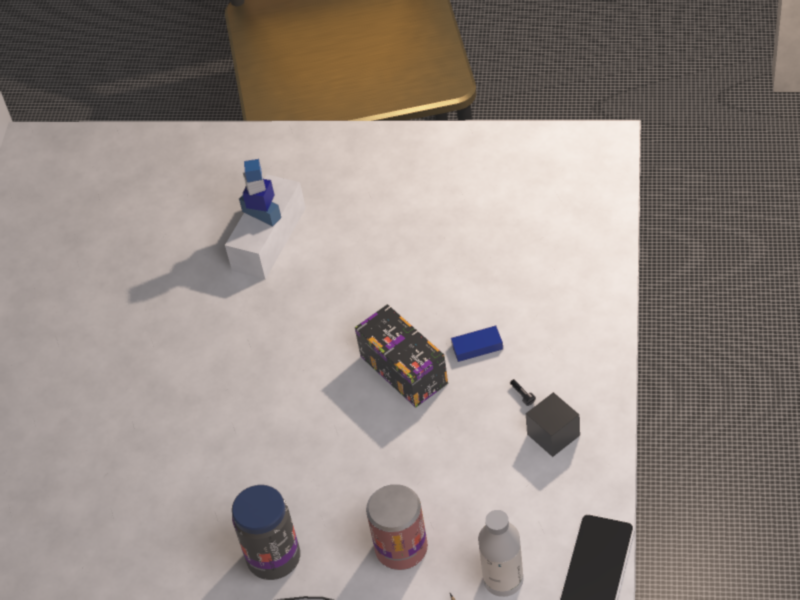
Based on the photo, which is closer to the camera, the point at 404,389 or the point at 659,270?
the point at 404,389

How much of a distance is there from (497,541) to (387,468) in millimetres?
290

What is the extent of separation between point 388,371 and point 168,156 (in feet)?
2.10

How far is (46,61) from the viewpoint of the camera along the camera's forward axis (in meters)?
3.98

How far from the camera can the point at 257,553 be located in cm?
224.7

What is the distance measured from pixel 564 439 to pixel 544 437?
3.1 centimetres

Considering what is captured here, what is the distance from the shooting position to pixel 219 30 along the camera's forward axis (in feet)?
13.09

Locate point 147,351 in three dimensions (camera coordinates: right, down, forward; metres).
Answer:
(-0.390, 0.080, 2.584)

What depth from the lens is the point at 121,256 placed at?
8.904ft

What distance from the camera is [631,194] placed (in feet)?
8.81

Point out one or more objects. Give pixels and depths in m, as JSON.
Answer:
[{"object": "block", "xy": [553, 424], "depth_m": 2.357}, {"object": "bottle", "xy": [500, 555], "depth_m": 2.172}]

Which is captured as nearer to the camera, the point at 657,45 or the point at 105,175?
the point at 105,175

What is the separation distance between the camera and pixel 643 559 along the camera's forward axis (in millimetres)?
2981

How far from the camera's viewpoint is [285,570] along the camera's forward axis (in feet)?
7.52

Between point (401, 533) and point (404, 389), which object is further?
point (404, 389)

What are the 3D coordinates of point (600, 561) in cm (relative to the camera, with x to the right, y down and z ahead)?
(27.2, 35.4, 226.5)

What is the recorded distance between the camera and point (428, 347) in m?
2.44

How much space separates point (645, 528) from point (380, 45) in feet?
3.42
